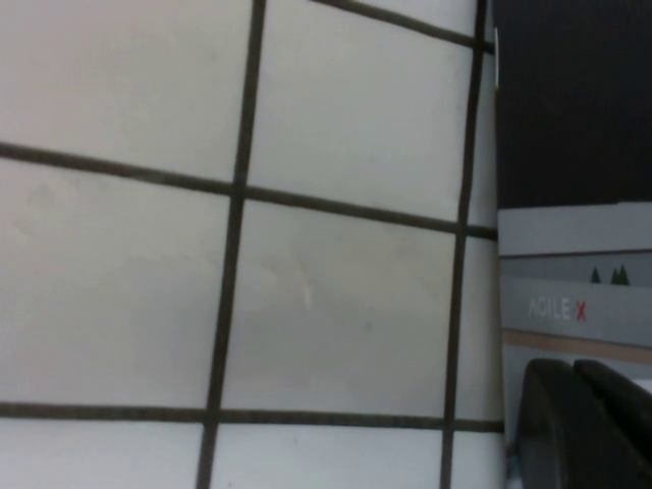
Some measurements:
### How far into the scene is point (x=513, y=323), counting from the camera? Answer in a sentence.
Point (x=513, y=323) is at a depth of 13.2 cm.

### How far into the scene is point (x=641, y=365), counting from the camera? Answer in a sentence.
Point (x=641, y=365) is at a depth of 12.5 cm.

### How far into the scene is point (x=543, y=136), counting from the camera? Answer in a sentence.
Point (x=543, y=136) is at a depth of 13.8 cm.

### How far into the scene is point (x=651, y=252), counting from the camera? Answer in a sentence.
Point (x=651, y=252) is at a depth of 12.8 cm.

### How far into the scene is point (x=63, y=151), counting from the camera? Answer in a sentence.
Point (x=63, y=151) is at a depth of 11.4 cm.

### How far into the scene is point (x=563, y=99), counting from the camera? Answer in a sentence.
Point (x=563, y=99) is at a depth of 13.9 cm.

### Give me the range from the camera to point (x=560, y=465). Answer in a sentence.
The distance from the camera to point (x=560, y=465) is 7.9 cm.

